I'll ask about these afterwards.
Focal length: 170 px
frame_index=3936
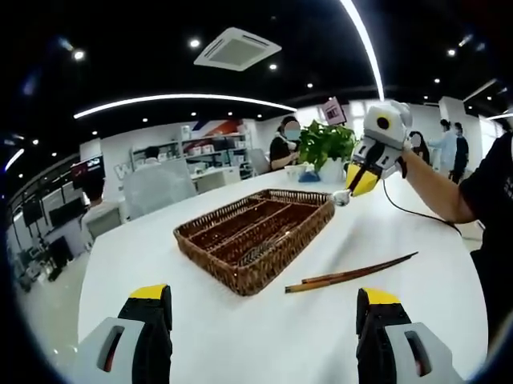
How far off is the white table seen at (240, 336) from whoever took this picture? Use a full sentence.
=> The range from the camera to the white table seen at (240, 336) is 14.1 centimeters.
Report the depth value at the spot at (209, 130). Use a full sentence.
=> The distance from the camera to the spot at (209, 130) is 470.8 centimeters.
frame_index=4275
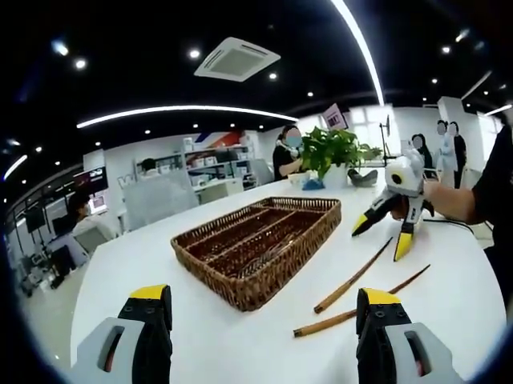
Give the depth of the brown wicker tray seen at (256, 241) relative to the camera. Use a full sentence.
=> Relative to the camera, the brown wicker tray seen at (256, 241) sits at a depth of 29.6 centimeters.
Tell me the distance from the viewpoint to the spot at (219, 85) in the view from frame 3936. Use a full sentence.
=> Measured from the camera, the spot at (219, 85) in the view from frame 3936 is 291.6 centimeters away.
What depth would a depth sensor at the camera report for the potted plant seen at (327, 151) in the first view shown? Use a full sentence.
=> The depth of the potted plant seen at (327, 151) in the first view shown is 71.6 centimeters.
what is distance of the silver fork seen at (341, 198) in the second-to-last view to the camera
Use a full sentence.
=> From the lens, the silver fork seen at (341, 198) in the second-to-last view is about 20.8 centimeters away.
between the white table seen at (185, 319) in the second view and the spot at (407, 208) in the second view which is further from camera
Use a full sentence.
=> Comparing the white table seen at (185, 319) in the second view with the spot at (407, 208) in the second view, the object at greater depth is the spot at (407, 208) in the second view.
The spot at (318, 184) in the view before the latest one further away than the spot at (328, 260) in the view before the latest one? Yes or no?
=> Yes.
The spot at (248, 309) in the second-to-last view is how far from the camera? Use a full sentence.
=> The spot at (248, 309) in the second-to-last view appears at a camera distance of 18.2 centimeters.
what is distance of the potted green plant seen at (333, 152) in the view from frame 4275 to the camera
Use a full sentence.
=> The potted green plant seen at (333, 152) in the view from frame 4275 appears at a camera distance of 68.7 centimeters.
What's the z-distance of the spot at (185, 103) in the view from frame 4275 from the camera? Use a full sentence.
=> The spot at (185, 103) in the view from frame 4275 has a depth from the camera of 293.0 centimeters.
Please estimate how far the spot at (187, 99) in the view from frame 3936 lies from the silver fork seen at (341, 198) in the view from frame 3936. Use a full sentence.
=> The distance from the spot at (187, 99) in the view from frame 3936 to the silver fork seen at (341, 198) in the view from frame 3936 is 459.3 centimeters.
